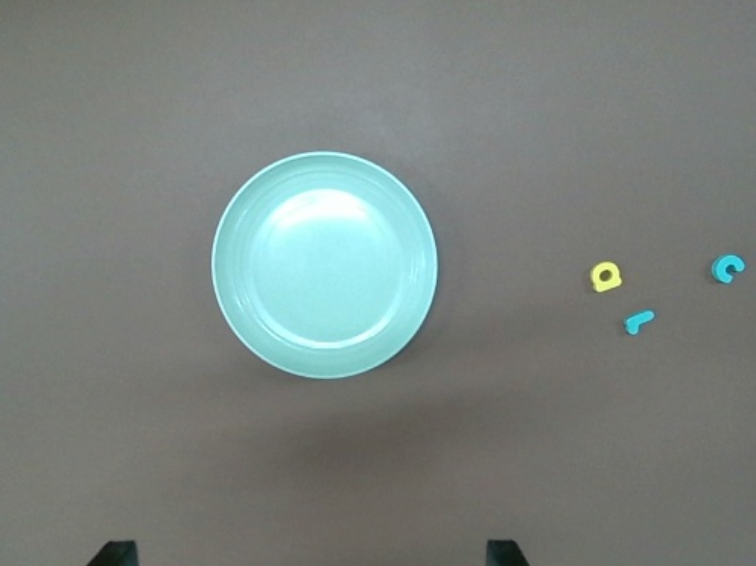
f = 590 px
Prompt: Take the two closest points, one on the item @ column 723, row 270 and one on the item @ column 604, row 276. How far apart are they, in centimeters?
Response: 8.2 centimetres

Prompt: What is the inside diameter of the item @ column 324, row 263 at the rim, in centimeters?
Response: 18.5 centimetres

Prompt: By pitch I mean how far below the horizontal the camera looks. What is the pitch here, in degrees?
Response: 85 deg

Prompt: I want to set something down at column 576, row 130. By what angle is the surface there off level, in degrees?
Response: 0 deg

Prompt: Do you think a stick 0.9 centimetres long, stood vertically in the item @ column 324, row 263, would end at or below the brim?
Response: yes

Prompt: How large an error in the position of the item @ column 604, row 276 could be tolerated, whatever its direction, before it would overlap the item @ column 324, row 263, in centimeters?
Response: 14.4 centimetres

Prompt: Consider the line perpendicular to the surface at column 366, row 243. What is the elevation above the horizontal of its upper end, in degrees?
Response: 89 deg

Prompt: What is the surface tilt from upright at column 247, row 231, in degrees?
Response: 66 deg

